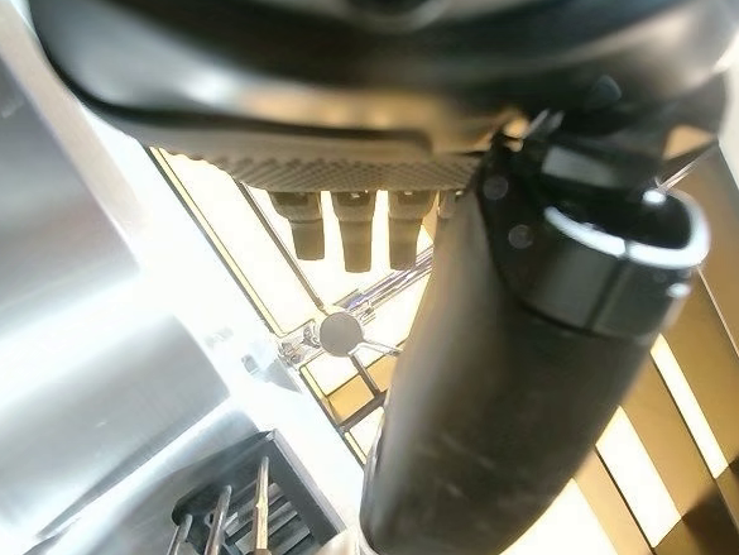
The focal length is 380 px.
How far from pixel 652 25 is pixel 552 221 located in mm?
22

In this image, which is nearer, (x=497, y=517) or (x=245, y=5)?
(x=245, y=5)

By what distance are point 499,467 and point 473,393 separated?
0.016 metres

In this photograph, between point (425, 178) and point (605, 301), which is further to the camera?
point (425, 178)

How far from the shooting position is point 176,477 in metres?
0.316

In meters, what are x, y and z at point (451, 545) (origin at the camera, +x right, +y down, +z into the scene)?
(0.018, 0.058, 0.080)

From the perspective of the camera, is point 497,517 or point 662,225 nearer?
point 662,225

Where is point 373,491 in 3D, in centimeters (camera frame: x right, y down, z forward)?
(0.1, 5.0, 8.8)

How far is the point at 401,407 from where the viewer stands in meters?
0.073

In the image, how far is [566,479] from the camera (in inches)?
2.58

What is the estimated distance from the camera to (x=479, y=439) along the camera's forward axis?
6.5cm

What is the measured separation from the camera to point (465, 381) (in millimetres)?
62

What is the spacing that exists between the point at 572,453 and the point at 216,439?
0.329 meters

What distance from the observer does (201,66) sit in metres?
0.048

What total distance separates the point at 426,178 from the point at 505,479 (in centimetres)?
5.6

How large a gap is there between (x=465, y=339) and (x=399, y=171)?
1.20 inches

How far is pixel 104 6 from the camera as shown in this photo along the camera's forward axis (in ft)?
0.148

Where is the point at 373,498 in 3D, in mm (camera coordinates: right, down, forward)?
(1, 52, 88)

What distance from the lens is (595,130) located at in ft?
0.161

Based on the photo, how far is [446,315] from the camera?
2.47 inches

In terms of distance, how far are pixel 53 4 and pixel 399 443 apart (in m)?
0.081
